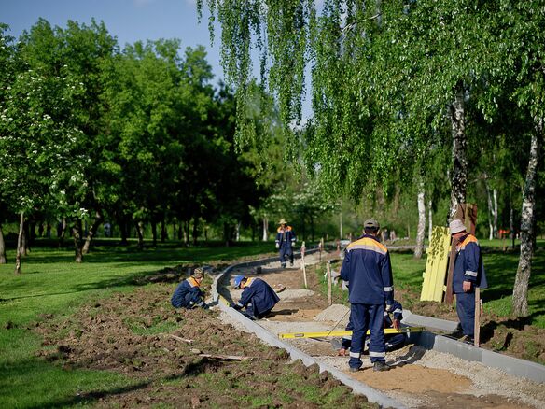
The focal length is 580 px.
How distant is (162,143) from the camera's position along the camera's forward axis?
3775cm

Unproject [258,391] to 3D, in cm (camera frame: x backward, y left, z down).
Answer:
(-723, 17, 232)

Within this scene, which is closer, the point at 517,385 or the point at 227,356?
the point at 517,385

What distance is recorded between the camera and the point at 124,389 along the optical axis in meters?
7.43

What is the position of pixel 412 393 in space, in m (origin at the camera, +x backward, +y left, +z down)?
(-7.04, -1.70, 2.29)

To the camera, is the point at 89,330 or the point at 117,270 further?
the point at 117,270

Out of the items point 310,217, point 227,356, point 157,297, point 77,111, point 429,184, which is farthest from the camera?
point 310,217

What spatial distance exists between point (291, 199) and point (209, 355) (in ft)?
141

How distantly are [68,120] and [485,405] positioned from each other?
17.1 m

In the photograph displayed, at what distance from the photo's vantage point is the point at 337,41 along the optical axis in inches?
542

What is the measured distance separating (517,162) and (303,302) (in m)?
12.5

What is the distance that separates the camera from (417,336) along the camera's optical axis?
971 centimetres

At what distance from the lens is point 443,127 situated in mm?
14305

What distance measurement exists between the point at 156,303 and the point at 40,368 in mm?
7361

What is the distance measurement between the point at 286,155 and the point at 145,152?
19.8 metres

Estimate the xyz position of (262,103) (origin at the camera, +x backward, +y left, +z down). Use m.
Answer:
(-16.42, 0.28, -2.86)

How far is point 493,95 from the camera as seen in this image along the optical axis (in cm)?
1009

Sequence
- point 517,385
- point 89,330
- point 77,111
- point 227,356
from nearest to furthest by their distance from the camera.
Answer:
point 517,385
point 227,356
point 89,330
point 77,111

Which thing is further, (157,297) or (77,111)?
(77,111)

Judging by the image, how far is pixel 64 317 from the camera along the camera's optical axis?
14.1m

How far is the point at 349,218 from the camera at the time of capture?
69.6 meters

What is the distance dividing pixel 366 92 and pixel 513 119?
17.8ft

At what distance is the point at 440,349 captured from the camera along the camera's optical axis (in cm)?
915
